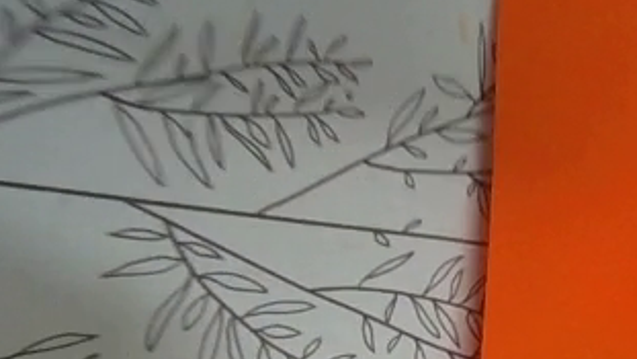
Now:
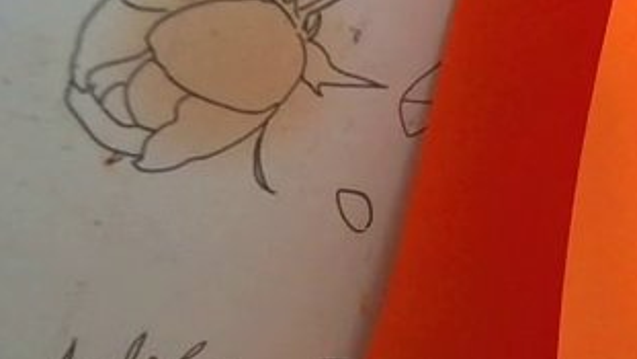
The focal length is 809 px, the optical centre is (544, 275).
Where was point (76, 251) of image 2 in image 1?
out of view
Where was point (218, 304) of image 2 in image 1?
[352, 4]
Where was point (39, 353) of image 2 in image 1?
[235, 18]
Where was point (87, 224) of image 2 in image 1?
out of view
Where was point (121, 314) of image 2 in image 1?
out of view
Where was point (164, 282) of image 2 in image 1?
out of view
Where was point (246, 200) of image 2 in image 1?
out of view
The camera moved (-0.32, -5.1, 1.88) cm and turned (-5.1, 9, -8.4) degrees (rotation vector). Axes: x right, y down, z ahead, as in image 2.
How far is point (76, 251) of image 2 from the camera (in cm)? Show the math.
Match in image 1: out of view, so can't triangulate
Depth ≈ 6.5 cm
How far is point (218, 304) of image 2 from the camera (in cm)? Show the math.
Match in image 1: (352, 4)
Lens distortion: small
Without the rotation = (352, 4) rotated by (5.1, -9, 8.4) degrees = (254, -132)
Disparity in y = -132 − 304 = -436 px
Pixels from centre = -132 − 275 = -407 px
Depth = (focal length × move down − pixels from centre × move ahead) ÷ disparity = (809 × (-5.1) − (-407) × 1.88) ÷ (-436) = (-4125.9 − (-765.16)) ÷ (-436) = -3360.74 ÷ (-436) = 7.7 cm
